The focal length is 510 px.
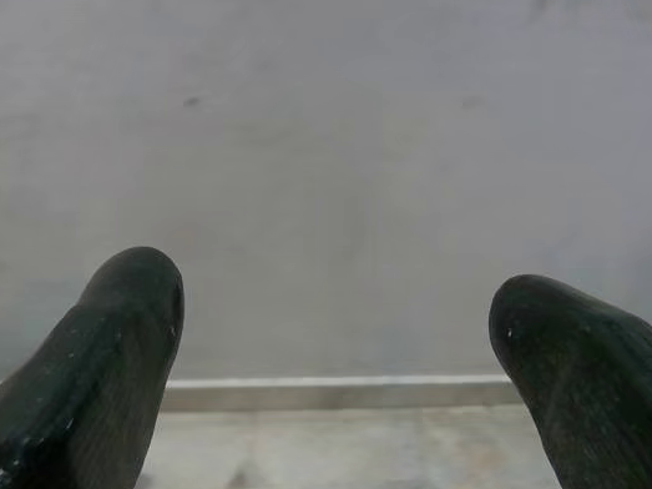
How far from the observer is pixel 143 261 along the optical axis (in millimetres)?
94

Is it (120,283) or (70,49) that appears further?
(70,49)

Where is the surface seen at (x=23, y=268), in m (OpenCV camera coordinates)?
(-0.514, 0.041, 0.832)

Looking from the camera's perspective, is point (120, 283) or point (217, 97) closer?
point (120, 283)

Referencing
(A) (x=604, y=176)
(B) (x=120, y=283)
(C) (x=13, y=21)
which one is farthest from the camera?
(A) (x=604, y=176)

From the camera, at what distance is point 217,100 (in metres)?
0.77

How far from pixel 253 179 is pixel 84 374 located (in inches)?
30.67

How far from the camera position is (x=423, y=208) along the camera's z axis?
2.957 feet

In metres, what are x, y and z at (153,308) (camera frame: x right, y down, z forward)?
(-0.028, 0.011, 0.082)

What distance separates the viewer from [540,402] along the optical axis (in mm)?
86

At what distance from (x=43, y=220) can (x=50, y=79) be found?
22.1 cm

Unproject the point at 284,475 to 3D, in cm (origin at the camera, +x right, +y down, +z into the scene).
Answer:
(-8.2, 46.2, 98.7)

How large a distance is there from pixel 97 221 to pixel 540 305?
836mm

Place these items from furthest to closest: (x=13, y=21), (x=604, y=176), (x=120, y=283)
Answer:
(x=604, y=176) → (x=13, y=21) → (x=120, y=283)

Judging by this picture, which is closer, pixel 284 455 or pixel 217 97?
pixel 217 97

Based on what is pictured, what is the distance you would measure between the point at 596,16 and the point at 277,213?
57.7 cm

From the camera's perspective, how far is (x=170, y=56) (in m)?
0.74

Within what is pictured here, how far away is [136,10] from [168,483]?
82.4 cm

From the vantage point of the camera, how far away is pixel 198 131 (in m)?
0.78

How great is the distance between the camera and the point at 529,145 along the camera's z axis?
863 millimetres

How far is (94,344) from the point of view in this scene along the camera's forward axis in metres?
0.06

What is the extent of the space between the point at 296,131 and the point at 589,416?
2.491ft

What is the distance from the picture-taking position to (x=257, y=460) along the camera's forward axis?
1.01 metres
